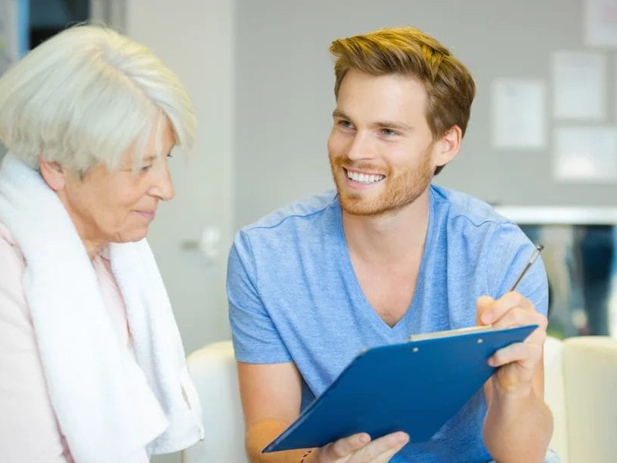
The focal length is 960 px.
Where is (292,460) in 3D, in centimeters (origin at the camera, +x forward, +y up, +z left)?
(159, -38, 3)

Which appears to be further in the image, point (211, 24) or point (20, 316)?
point (211, 24)

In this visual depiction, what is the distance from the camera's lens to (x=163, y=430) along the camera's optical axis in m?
1.37

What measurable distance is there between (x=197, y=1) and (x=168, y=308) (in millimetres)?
2748

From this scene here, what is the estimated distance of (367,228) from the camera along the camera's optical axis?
179cm

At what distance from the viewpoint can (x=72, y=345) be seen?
1239 millimetres

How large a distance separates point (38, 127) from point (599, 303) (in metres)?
2.66

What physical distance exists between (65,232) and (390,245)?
27.4 inches

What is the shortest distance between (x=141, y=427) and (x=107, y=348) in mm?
132

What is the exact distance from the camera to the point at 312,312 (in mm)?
1739

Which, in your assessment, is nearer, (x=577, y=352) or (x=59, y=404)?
(x=59, y=404)

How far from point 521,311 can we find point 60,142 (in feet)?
2.26

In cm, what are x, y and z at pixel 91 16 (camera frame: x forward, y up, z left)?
(414, 93, 94)

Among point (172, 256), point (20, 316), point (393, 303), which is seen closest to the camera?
point (20, 316)

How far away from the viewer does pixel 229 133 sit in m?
4.04

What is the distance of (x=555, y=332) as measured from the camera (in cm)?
345

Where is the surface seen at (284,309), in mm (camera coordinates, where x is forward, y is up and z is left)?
(1732, -141, 44)

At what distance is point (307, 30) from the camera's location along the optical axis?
421cm

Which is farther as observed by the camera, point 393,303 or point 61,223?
point 393,303

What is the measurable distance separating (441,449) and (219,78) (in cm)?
262

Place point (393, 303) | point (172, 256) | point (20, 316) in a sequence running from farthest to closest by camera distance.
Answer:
point (172, 256), point (393, 303), point (20, 316)

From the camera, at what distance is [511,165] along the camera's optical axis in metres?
4.24

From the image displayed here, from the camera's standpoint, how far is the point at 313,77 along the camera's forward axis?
4199 mm
